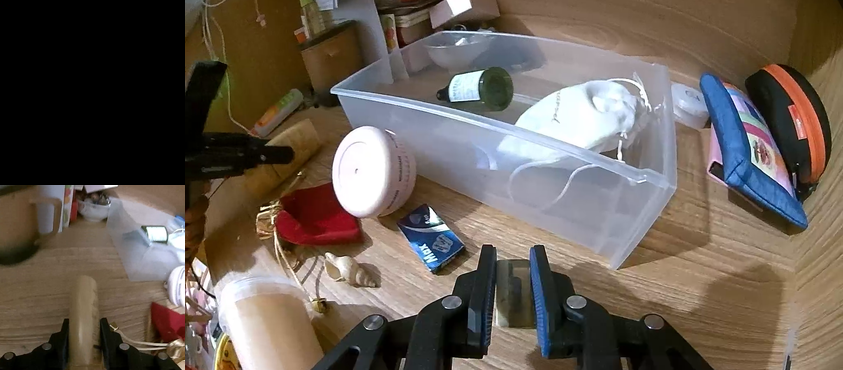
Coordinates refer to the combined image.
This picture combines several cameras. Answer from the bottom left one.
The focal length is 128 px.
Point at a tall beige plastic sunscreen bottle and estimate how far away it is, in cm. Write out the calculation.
Pixel: (84, 332)
Endpoints: (68, 337), (99, 335)
Size in pixels = √((99 − 68)² + (337 − 335)²) = 31 px
True size ≈ 2.3 cm
Distance = focal length × true size / size in pixels = 128 × 2.3 / 31 = 9.5 cm
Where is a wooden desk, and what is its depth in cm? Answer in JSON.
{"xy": [24, 305], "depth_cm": 13.9}
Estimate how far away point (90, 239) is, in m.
0.227
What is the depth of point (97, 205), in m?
0.211
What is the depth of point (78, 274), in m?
0.176
